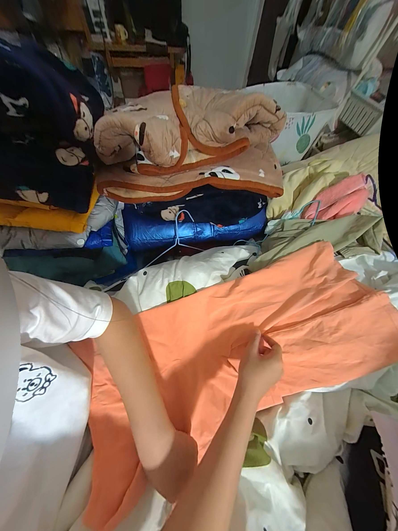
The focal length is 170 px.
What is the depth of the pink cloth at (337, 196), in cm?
50.5
